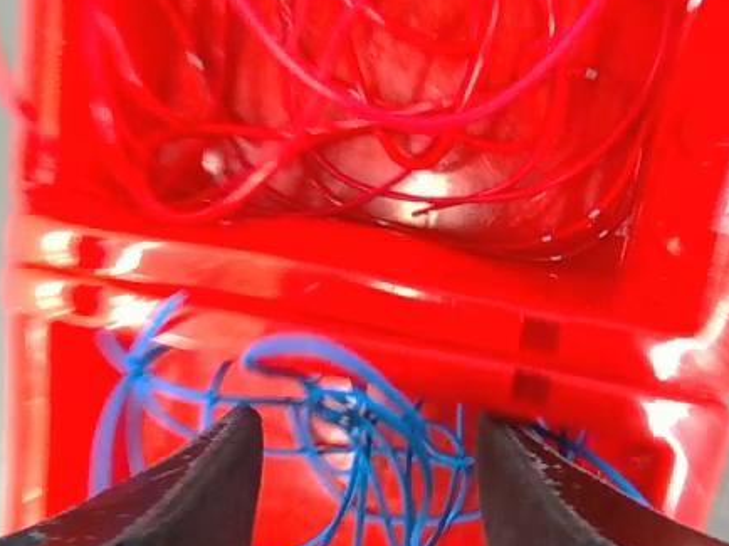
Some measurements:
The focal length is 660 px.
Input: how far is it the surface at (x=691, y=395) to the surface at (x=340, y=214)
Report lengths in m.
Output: 0.117
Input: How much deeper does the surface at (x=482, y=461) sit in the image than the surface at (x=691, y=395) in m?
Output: 0.023
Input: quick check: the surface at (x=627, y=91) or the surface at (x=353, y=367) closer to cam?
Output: surface at (x=353, y=367)
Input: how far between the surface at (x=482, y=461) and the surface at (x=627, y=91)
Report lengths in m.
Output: 0.110
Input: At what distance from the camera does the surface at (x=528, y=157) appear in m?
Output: 0.189
